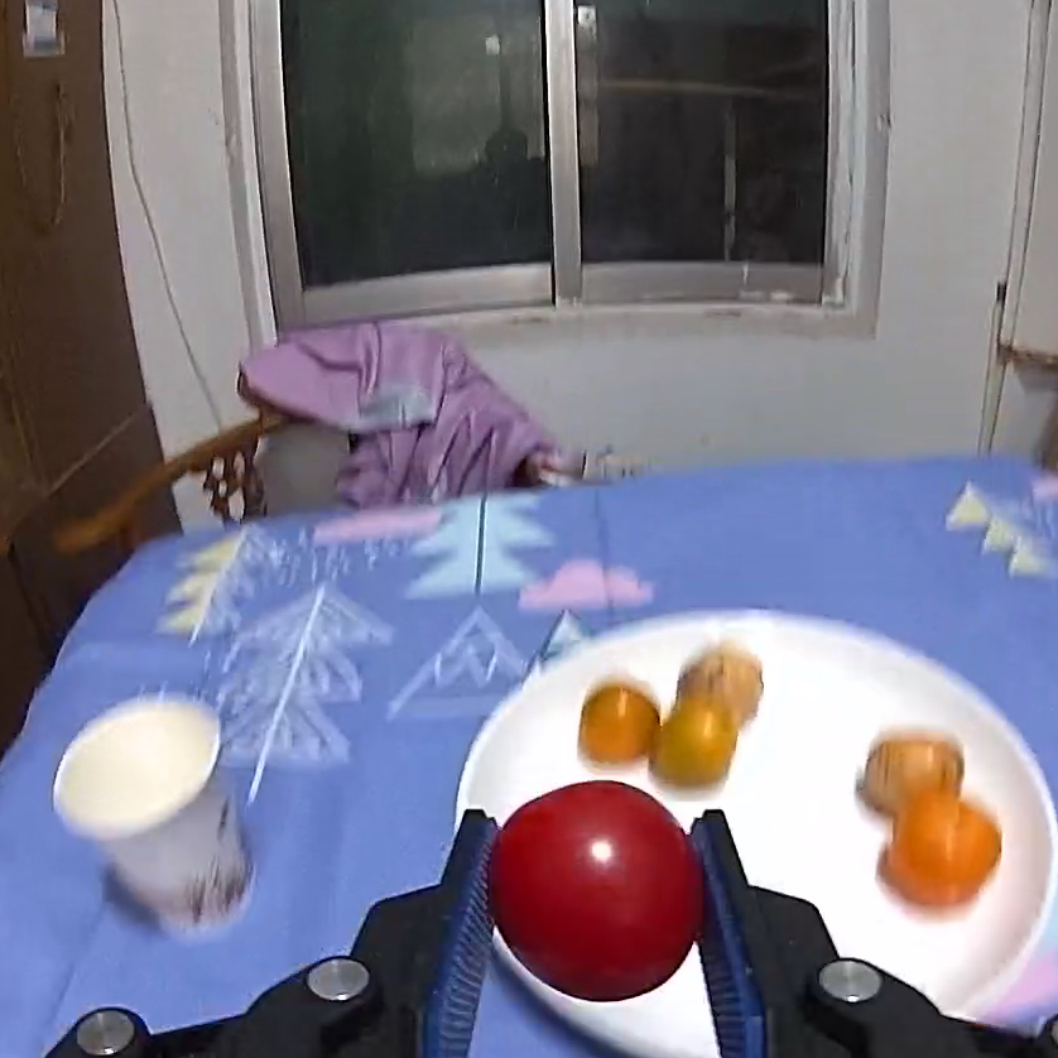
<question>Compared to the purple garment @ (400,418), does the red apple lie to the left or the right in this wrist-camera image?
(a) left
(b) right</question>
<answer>b</answer>
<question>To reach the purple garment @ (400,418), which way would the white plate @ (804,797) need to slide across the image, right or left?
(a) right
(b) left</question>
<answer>b</answer>
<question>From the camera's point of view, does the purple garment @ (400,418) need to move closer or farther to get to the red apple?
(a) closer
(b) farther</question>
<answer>a</answer>
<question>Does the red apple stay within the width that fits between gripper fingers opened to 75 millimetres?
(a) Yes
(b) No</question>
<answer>a</answer>
